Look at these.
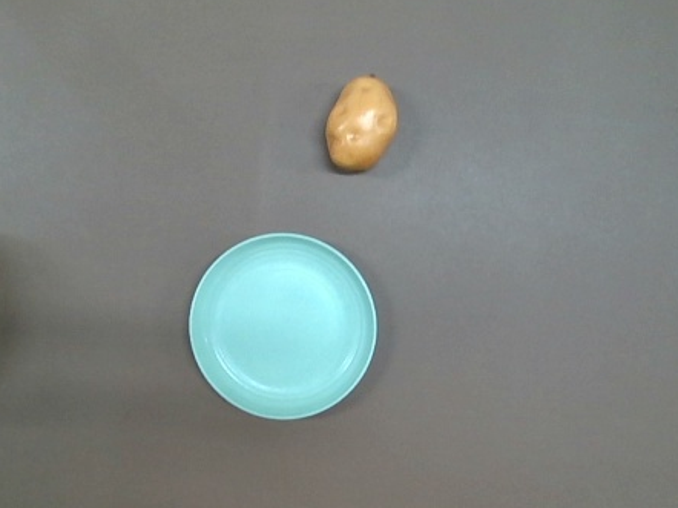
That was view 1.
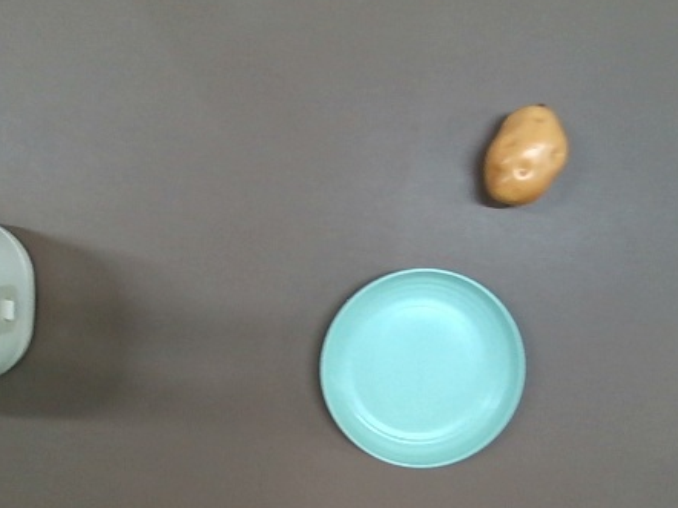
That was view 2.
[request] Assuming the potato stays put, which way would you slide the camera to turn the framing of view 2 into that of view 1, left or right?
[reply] right
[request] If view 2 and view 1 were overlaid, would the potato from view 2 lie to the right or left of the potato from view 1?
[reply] right
